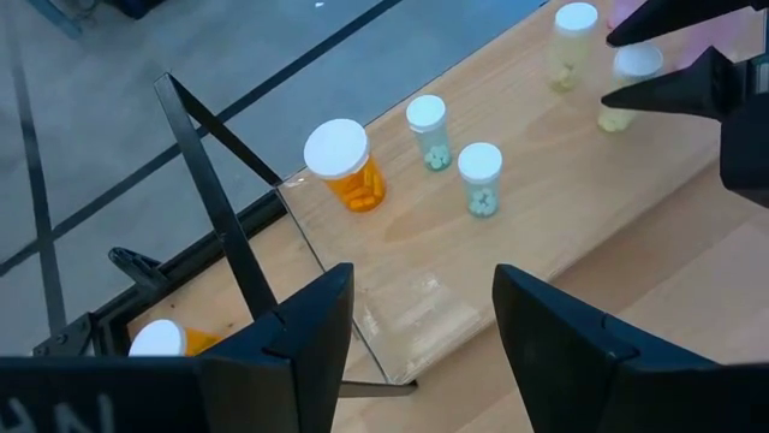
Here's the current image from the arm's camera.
The straight-line distance between the yellowish bottle near 574,23 and the orange medicine bottle near 338,148 is seven inches.
The estimate for the length of the orange medicine bottle near 338,148 is three inches.
The z-distance from the camera to the yellowish bottle near 574,23 is ten inches.
